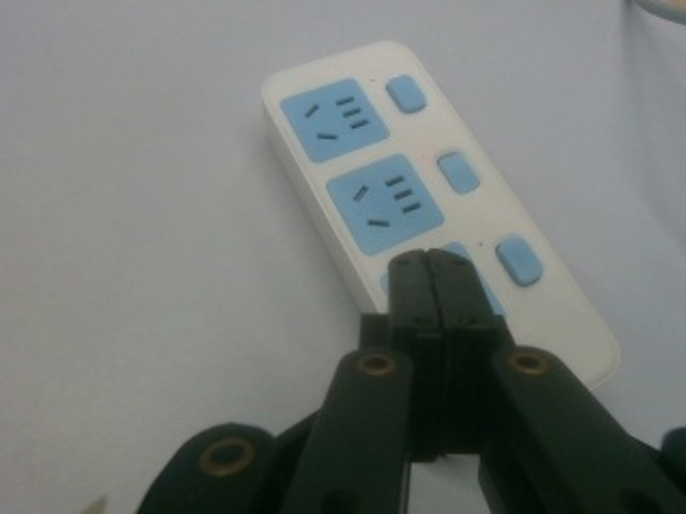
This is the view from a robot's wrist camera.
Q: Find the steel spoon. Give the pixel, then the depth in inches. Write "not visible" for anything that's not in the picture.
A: not visible
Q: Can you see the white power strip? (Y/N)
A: Y
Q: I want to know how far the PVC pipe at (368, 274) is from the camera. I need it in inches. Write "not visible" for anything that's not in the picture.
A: not visible
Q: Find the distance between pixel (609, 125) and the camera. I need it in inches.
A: 9.0 inches
